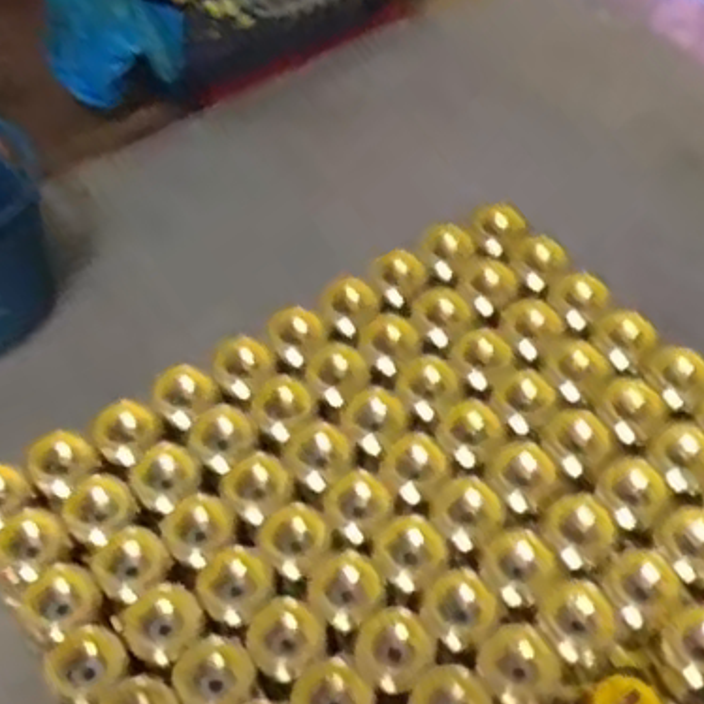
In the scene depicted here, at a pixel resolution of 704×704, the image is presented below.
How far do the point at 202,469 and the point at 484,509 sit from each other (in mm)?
126

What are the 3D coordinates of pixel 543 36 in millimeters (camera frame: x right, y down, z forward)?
(136, -225, 793)

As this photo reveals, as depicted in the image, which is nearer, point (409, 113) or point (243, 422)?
point (243, 422)

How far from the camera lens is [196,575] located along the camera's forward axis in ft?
1.530

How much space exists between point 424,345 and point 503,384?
1.76 inches

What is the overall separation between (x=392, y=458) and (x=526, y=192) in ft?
1.394

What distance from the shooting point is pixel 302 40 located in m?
0.796

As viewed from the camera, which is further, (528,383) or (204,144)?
(204,144)

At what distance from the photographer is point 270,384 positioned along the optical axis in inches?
20.93

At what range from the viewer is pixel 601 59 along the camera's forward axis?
831 millimetres

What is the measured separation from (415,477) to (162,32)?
0.388m

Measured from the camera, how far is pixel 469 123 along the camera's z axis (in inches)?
31.53

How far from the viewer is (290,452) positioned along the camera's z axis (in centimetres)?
50.5

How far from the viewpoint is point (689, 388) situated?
53.6 centimetres

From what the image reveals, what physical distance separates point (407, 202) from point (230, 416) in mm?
343

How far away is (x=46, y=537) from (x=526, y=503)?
0.683 feet

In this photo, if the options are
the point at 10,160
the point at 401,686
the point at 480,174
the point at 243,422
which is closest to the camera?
the point at 401,686

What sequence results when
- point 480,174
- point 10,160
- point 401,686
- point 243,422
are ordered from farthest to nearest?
1. point 480,174
2. point 10,160
3. point 243,422
4. point 401,686

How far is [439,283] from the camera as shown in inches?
22.53

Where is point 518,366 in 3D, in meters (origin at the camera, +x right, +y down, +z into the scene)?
(0.079, 0.007, 0.533)

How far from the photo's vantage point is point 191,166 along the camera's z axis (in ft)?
2.322

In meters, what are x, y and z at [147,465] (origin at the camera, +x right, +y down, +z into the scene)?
(-0.091, 0.051, 0.499)

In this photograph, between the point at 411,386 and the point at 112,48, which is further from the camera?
the point at 112,48
